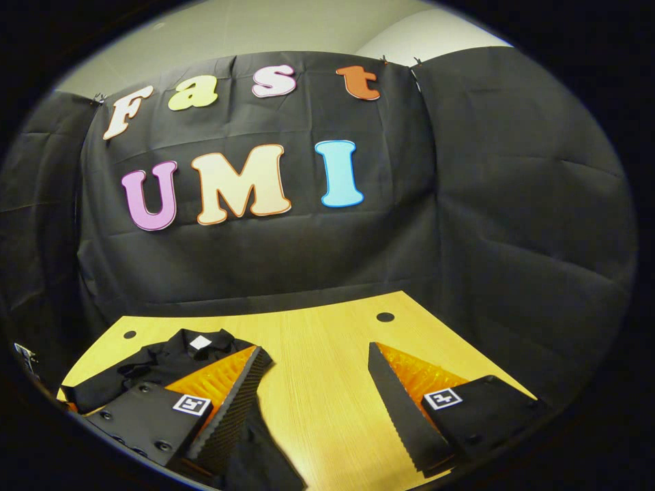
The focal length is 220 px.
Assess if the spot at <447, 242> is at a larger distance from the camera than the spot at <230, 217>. yes
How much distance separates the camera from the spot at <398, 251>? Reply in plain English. It's about 928 millimetres away.
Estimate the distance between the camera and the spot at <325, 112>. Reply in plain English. 778 millimetres, roughly.
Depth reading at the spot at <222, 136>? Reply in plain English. Approximately 711 millimetres.
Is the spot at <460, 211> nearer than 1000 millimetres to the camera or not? yes
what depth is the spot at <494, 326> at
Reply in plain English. Close to 665 millimetres.
